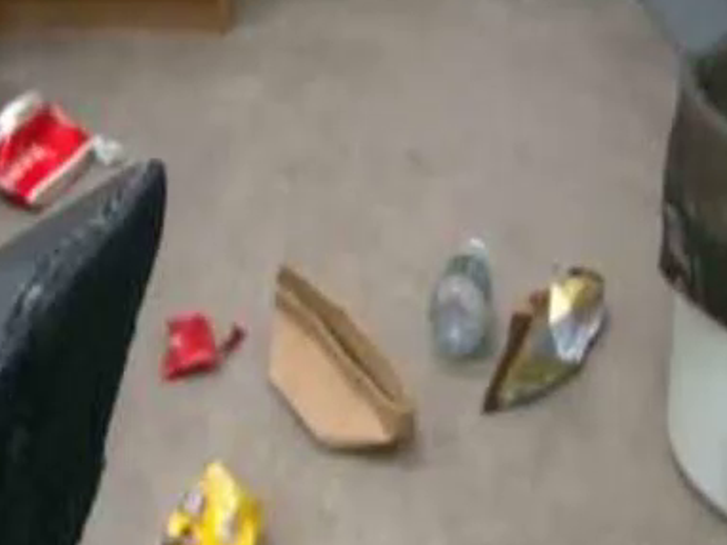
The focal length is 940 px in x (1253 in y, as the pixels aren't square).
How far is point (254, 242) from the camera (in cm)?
106.5
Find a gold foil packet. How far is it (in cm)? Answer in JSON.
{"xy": [554, 332], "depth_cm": 92.3}
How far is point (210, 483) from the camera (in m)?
0.699
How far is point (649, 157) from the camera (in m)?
1.328
